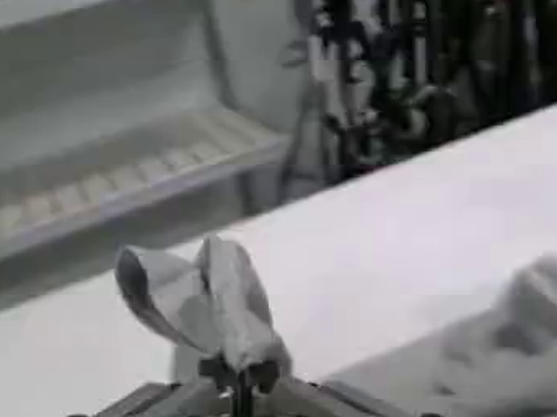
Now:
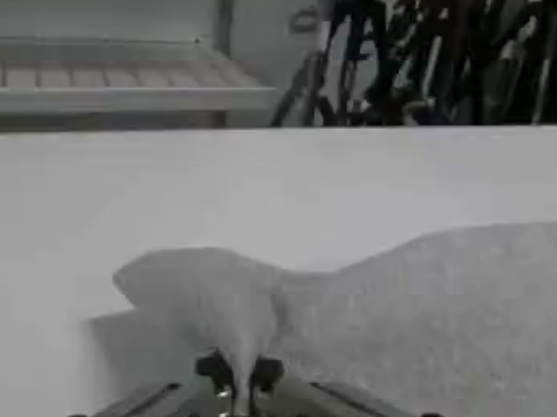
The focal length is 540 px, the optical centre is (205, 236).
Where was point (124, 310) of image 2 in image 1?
out of view
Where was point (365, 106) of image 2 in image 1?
[371, 116]
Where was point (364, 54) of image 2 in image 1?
[357, 77]
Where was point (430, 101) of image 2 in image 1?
[430, 88]
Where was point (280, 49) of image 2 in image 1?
[279, 86]
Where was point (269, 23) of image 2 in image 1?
[261, 66]
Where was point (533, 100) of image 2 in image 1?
[526, 57]
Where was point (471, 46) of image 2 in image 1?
[452, 26]
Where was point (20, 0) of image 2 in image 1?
[41, 122]
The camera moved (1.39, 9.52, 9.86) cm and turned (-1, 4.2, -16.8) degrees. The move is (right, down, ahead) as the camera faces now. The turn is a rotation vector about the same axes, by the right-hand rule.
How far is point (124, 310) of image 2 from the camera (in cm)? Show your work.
Match in image 1: out of view, so can't triangulate
Depth by eye ~ 30.7 cm
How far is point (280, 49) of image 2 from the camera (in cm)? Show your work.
Match in image 1: (279, 86)
Lens distortion: small
With the camera's turn undone = (279, 86) rotated by (1, -4.2, 16.8) degrees = (281, 99)
Parallax in y = 99 - 49 = 50 px
Pixels from centre = 99 - 236 = -137 px
Depth = (focal length * move down - pixels from centre * move ahead) / parallax = (540 * 9.52 - (-137) * 9.86) / 50 = (5140.8 - (-1350.82)) / 50 = 6491.62 / 50 = 129.8 cm
